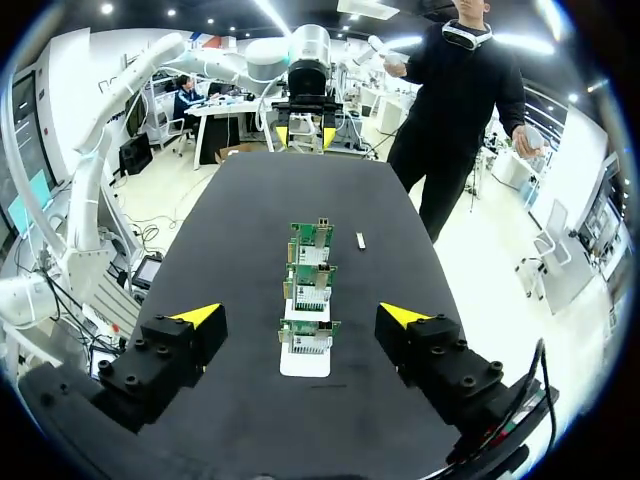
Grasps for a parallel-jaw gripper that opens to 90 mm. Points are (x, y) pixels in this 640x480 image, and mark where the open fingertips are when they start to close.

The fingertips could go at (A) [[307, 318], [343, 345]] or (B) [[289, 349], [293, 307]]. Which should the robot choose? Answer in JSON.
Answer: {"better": "B", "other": "slips"}

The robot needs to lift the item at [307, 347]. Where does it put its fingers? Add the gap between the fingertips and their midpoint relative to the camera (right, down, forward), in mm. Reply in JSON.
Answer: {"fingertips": [[271, 329], [345, 331]], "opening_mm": 88, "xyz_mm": [0, 116, 231]}

